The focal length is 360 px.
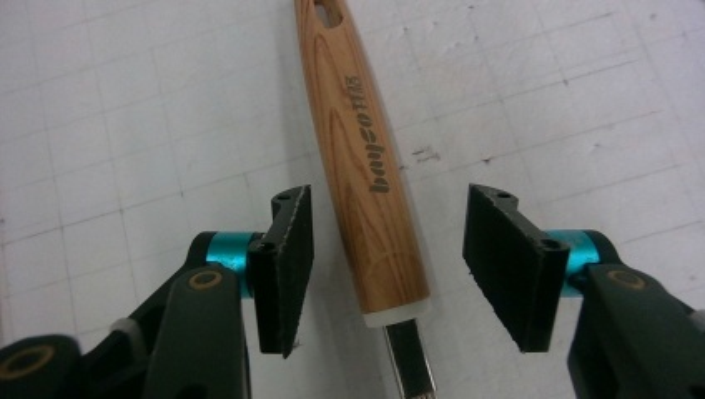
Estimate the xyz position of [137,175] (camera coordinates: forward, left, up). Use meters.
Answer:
(0.132, 0.079, 0.009)

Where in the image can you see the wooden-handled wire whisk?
[366, 157]

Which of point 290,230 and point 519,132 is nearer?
point 290,230

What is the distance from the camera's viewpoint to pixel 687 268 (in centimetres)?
11.5

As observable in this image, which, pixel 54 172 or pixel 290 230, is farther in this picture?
pixel 54 172

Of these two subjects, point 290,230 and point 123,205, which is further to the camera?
point 123,205

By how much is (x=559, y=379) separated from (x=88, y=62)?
0.202 meters

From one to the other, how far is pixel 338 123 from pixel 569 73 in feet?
0.281

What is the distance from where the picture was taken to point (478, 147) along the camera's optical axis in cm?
12.5

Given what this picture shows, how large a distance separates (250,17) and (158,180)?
0.231 ft

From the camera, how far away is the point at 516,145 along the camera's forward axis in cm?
12.4

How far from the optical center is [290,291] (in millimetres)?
76

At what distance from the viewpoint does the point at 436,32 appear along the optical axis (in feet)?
0.432

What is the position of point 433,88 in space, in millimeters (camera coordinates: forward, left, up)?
(129, -29, 39)

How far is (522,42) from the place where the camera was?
129mm

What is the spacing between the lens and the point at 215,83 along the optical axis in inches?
5.30

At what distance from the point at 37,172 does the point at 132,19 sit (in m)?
0.069

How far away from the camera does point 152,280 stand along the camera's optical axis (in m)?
0.126
